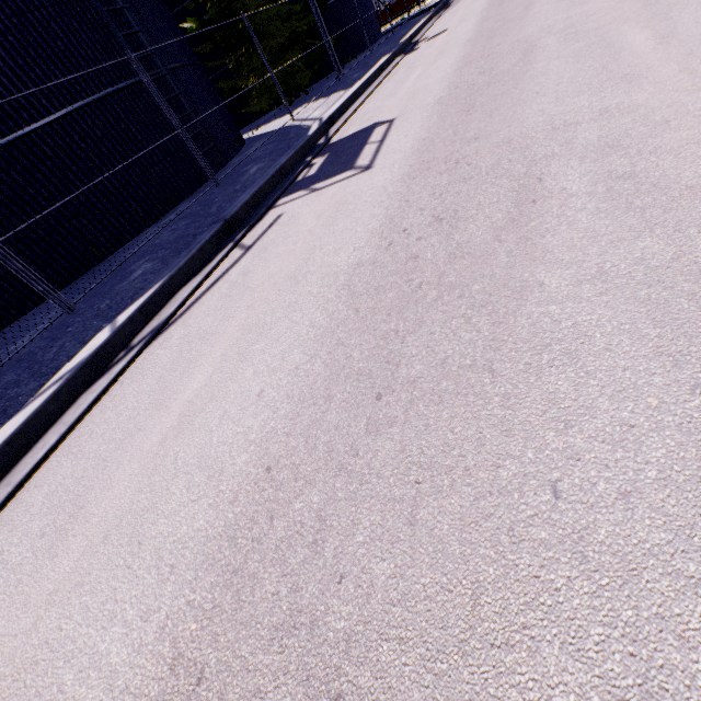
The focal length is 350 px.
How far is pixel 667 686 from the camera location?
917 mm

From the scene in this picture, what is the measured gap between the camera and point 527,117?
3924 mm

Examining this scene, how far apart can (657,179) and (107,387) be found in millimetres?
5063

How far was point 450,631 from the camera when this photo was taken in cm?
118

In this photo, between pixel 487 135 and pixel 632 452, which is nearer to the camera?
pixel 632 452

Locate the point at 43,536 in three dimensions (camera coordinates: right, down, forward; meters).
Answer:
(-2.20, 1.33, 2.51)

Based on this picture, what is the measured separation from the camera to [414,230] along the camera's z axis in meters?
3.25

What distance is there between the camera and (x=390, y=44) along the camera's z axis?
18.3 meters

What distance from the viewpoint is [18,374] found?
550cm

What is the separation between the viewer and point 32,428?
3512 mm

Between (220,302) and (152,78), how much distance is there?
32.6 ft

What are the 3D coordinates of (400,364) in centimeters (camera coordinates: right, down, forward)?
(30, 8, 214)

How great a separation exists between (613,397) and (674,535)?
538 mm

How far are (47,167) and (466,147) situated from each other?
9.83m

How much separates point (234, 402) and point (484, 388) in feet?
5.80

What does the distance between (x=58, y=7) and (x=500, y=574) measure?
13.6m

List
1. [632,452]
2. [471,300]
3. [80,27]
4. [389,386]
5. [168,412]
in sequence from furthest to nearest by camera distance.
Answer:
[80,27], [168,412], [471,300], [389,386], [632,452]

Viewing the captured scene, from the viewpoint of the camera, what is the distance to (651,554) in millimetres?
1100

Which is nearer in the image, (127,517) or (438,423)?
(438,423)

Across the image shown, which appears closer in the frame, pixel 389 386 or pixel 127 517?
pixel 389 386

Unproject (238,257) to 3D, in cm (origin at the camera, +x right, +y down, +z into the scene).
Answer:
(-159, -131, 498)

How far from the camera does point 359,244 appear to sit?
3.55 m

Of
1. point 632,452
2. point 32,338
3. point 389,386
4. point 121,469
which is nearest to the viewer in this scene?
point 632,452
